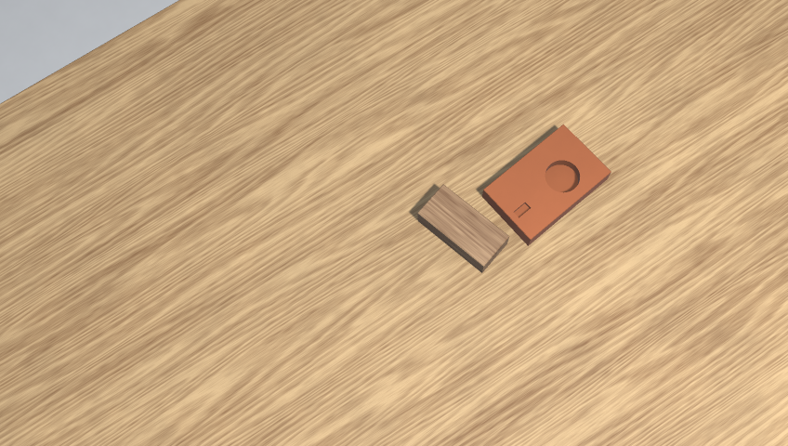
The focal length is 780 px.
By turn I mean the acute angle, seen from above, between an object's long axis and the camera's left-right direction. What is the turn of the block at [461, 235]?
41 deg
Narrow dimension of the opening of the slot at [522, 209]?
0.7 centimetres
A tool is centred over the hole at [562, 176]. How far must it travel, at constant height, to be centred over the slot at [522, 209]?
4.9 centimetres
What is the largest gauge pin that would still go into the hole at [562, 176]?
3.1 centimetres
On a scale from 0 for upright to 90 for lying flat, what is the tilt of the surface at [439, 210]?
90 deg
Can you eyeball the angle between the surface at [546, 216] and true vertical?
90 deg
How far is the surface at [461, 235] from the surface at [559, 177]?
11.0 centimetres
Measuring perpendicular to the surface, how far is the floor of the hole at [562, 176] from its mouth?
1.1 centimetres
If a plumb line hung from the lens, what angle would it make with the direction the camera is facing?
18 deg
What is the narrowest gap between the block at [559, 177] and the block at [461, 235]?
1.3 centimetres
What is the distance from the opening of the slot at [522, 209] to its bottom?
0.4 centimetres
